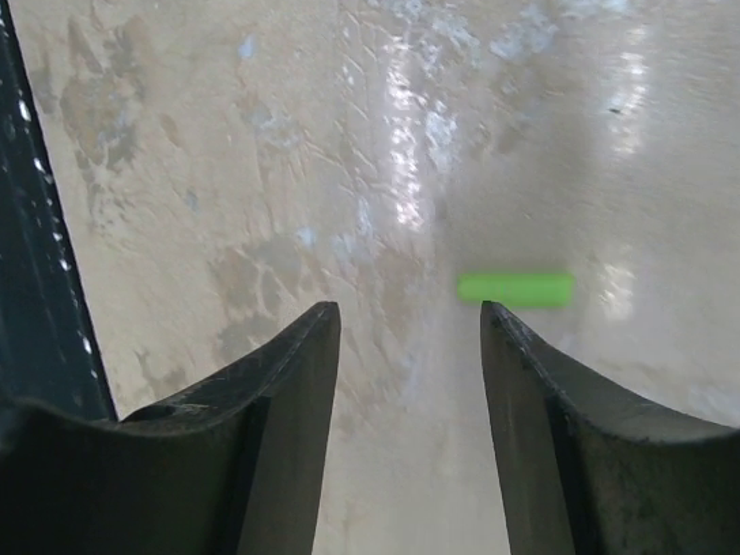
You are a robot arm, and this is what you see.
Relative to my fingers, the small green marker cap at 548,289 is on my right.
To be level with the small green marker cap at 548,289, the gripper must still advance 0.032 metres.
